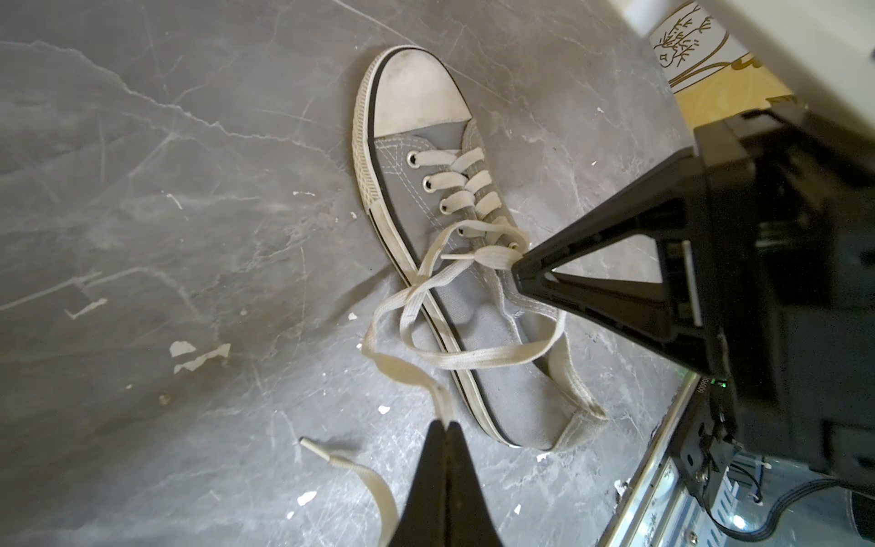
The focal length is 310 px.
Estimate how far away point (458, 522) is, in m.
0.06
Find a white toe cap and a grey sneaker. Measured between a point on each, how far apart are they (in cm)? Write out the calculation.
White toe cap: at (420, 99), depth ~ 18.3 cm
Grey sneaker: at (433, 200), depth ~ 18.6 cm
Offset across the image ~ 5.6 cm
Depth offset = 18.6 - 18.3 = 0.3 cm
Straight-line distance = sqrt(offset across the image**2 + depth offset**2) = sqrt(5.6**2 + 0.3**2) = 5.6 cm
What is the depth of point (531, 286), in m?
0.15
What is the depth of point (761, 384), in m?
0.08
